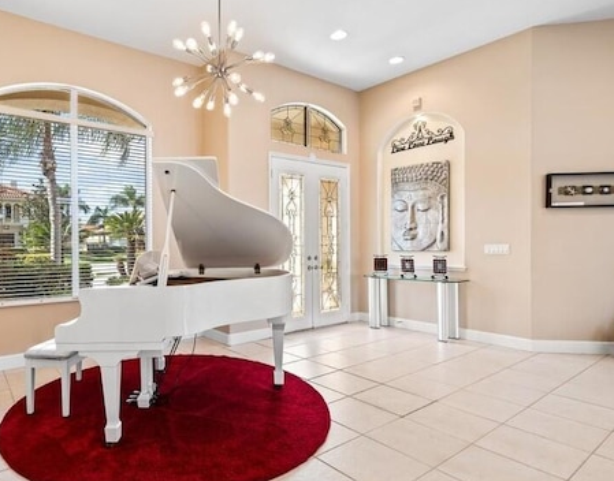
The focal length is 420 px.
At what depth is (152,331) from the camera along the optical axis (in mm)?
2331

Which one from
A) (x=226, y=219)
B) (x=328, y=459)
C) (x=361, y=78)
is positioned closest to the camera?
(x=328, y=459)

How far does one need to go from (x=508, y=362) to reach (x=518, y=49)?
11.4ft

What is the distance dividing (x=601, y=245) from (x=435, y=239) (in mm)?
1783

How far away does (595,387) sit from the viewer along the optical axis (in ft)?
11.6

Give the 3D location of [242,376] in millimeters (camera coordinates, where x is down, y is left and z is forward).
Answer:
(1262, 599, 3814)

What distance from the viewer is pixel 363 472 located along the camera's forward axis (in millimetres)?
2237

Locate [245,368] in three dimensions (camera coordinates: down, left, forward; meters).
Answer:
(1.26, 0.61, 4.07)

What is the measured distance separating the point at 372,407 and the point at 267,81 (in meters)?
4.16

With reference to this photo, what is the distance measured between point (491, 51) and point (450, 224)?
83.7 inches

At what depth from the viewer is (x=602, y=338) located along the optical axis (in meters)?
4.59

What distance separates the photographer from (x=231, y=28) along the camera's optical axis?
3065mm

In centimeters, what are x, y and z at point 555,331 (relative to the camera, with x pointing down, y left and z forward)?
(101, -275, 466)

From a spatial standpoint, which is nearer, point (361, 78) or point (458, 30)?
point (458, 30)

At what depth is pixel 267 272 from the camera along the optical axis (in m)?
3.73

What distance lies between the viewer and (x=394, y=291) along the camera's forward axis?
6.09 metres

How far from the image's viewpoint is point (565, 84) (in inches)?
184

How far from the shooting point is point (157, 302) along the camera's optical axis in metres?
2.34

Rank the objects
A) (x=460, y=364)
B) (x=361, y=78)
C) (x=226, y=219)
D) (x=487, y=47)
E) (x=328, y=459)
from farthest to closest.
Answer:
1. (x=361, y=78)
2. (x=487, y=47)
3. (x=460, y=364)
4. (x=226, y=219)
5. (x=328, y=459)

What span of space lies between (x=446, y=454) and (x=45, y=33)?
5.25m

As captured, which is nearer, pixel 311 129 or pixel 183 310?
pixel 183 310

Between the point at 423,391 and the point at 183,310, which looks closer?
the point at 183,310

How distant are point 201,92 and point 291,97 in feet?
3.95
